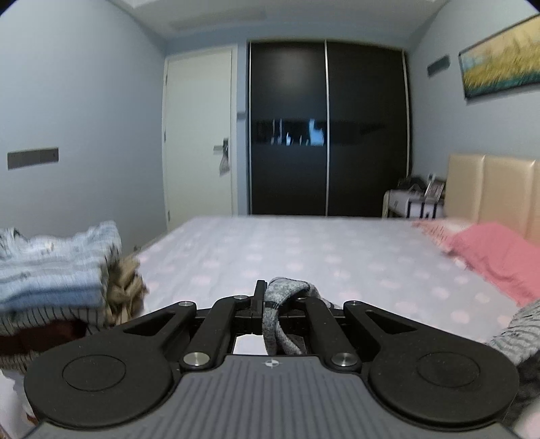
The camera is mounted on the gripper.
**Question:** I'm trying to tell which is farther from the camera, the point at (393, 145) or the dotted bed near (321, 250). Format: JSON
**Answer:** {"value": "point at (393, 145)"}

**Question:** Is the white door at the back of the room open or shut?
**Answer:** Shut

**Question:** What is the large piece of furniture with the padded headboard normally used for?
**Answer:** Sleeping or resting

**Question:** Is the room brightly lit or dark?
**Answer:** Brightly lit

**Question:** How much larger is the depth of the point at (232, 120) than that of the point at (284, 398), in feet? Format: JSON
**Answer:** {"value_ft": 7.6}

